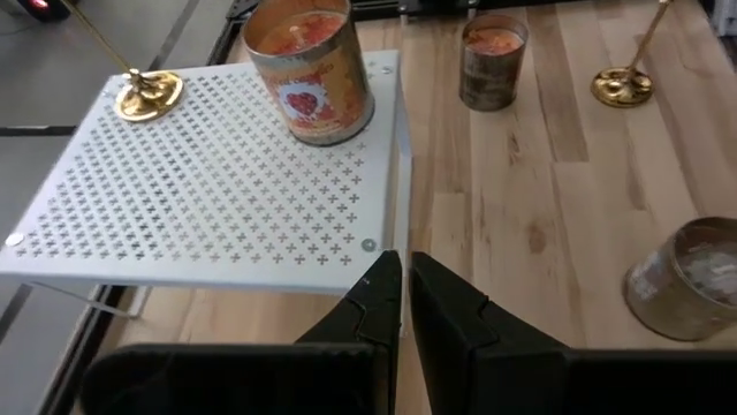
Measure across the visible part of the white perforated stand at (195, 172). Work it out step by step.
True size ~ 36.6 cm
Endpoints: (51, 172), (410, 172)
Size in the image = 410 - 51 = 359 px
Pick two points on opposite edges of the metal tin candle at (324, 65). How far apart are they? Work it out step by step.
True size ~ 7.0 cm
Endpoints: (264, 81), (361, 56)
Size in the image = sqrt((361 - 264)**2 + (81 - 56)**2) = 100 px
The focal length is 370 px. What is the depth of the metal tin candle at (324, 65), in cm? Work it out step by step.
Depth = focal length * true size / size in the image = 370 * 7.0 / 100 = 25.9 cm
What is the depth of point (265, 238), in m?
0.269
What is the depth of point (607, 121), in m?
0.453
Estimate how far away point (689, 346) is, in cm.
31.9
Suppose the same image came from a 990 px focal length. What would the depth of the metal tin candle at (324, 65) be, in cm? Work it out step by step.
Depth = focal length * true size / size in the image = 990 * 7.0 / 100 = 69.3 cm
